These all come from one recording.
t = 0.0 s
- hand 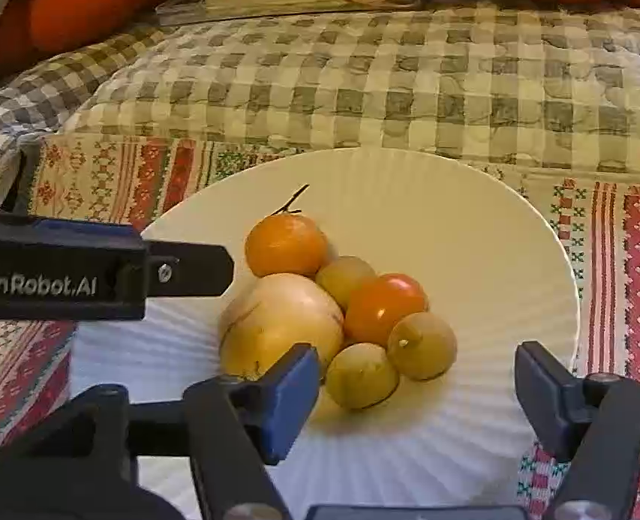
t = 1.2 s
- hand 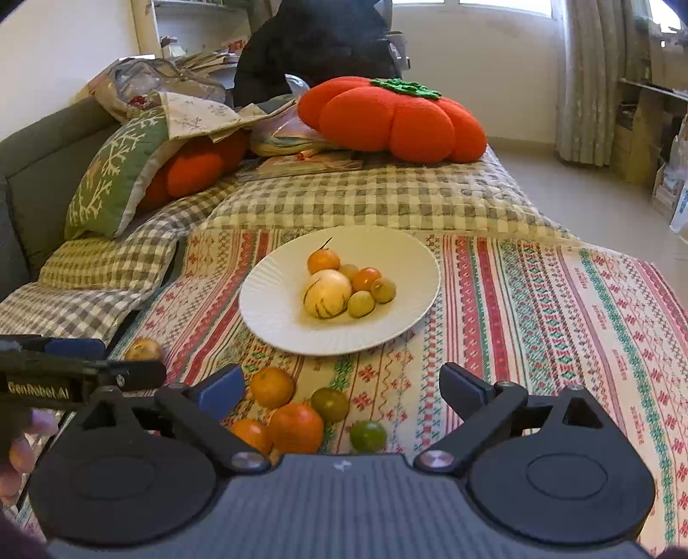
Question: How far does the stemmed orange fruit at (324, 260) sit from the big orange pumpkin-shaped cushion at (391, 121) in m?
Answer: 0.277

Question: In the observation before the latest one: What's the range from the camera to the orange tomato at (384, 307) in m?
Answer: 0.226

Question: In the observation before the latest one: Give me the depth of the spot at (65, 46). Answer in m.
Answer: 0.517

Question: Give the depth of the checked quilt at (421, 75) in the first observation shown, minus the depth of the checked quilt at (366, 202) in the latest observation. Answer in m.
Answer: -0.125

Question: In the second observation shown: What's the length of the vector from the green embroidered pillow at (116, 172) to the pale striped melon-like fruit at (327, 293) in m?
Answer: 0.477

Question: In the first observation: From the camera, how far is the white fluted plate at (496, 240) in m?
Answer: 0.234

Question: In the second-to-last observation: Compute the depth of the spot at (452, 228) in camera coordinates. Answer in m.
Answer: 0.251

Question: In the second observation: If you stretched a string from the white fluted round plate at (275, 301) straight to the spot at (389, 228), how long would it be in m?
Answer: 0.166

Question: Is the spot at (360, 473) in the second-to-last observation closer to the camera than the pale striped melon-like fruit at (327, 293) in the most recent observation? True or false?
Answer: true

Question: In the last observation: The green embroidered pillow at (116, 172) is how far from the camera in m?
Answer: 0.455

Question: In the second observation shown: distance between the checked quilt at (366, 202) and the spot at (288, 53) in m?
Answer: 0.932

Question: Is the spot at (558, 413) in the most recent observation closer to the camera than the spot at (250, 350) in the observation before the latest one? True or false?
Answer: true

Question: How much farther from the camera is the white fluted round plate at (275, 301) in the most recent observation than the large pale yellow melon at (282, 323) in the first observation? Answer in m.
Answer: 0.133

